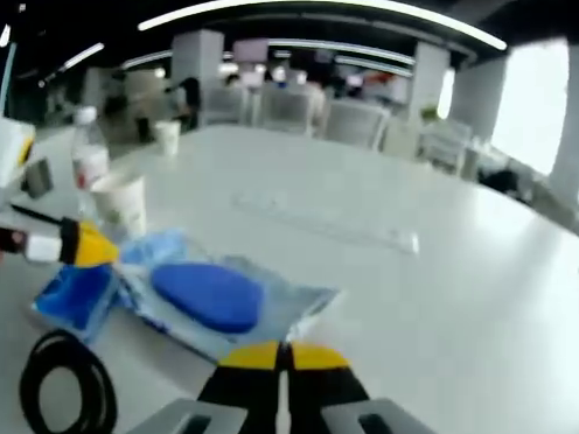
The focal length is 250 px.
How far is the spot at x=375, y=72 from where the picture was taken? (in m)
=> About 4.824 metres
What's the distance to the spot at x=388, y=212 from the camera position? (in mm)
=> About 424 millimetres
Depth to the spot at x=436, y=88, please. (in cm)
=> About 411.7 centimetres
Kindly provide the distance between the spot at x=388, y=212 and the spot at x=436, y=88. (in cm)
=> About 549.5 centimetres
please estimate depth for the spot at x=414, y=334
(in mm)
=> About 204 millimetres
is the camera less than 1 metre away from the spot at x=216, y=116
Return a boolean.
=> False
